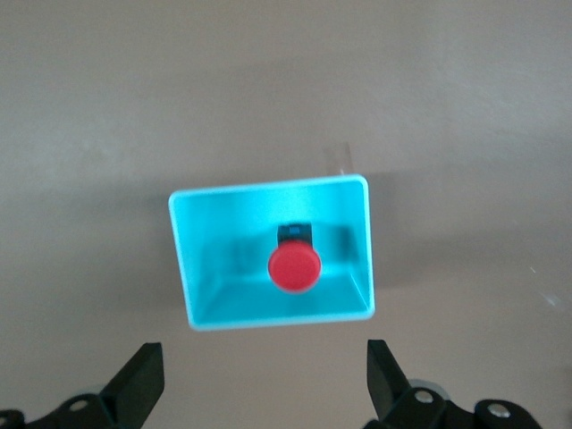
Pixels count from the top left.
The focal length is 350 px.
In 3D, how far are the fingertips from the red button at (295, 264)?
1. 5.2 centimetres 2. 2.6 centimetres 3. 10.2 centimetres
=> 3
